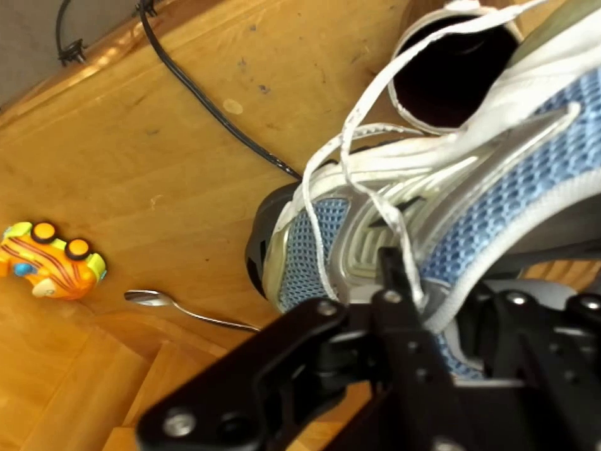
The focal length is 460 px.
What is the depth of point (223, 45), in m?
0.358
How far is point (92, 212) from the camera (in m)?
0.552
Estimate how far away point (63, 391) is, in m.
0.680
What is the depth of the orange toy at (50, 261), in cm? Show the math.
True size ≈ 7.8 cm
Edge pixels: (34, 295), (62, 238)
Apparent size = √((62 − 34)² + (295 − 238)²) = 64 px
Distance = focal length × true size / apparent size = 460 × 7.8 / 64 = 56.1 cm
